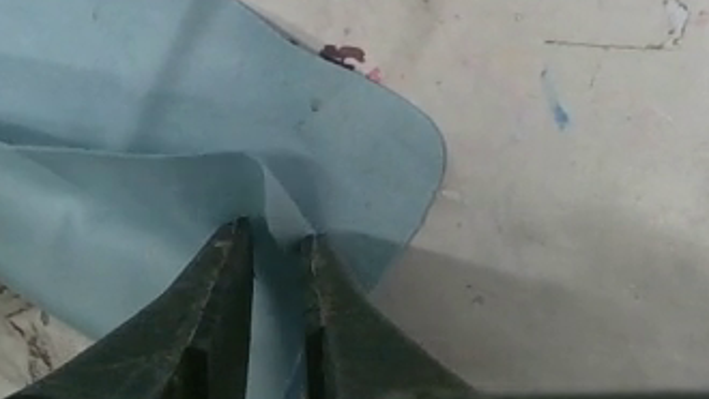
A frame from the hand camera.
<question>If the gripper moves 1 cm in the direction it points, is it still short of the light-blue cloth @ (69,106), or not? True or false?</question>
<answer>true</answer>
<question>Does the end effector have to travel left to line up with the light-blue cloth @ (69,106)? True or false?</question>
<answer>true</answer>
